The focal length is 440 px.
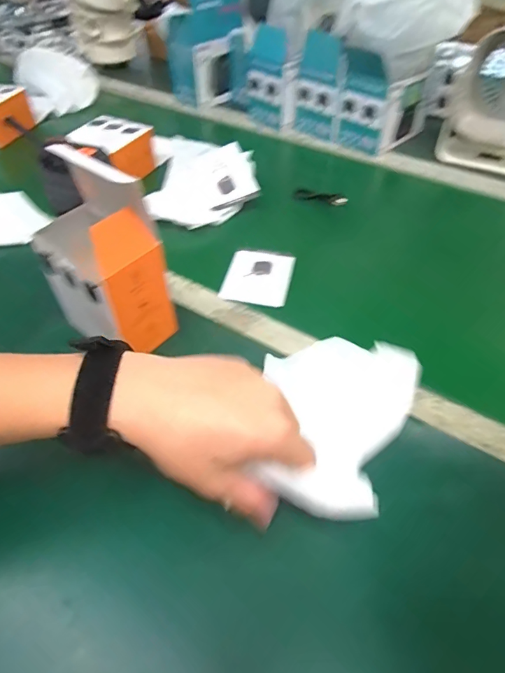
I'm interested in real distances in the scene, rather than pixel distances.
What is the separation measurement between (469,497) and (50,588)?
1.148 feet

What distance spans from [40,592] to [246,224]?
60.9 centimetres

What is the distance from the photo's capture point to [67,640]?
1.182 feet

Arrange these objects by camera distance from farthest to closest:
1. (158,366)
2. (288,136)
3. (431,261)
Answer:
1. (288,136)
2. (431,261)
3. (158,366)

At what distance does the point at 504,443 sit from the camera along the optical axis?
372 mm

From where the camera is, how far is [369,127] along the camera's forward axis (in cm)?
71.4

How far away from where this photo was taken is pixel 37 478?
0.37 metres

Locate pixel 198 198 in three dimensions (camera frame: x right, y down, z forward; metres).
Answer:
(-0.075, -0.190, 0.602)

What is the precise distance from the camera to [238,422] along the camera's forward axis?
0.24 meters

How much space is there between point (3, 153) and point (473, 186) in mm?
807

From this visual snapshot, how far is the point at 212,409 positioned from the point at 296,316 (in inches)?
21.89

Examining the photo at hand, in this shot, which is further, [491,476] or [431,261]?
[431,261]

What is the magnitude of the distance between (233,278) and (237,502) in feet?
1.00

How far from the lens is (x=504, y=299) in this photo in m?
0.68

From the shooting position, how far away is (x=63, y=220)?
0.37 m

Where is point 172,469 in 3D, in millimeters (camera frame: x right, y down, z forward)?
(-46, 76, 249)

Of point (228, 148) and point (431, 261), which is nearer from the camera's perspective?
point (228, 148)

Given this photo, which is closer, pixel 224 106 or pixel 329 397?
pixel 329 397

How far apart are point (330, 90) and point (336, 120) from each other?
4.8 centimetres

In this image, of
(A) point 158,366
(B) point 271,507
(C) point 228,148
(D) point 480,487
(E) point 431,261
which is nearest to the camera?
(A) point 158,366

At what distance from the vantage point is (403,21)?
1.926ft

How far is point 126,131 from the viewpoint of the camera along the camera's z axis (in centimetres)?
65.7

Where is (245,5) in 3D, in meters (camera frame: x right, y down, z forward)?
(-0.012, -0.534, 0.705)
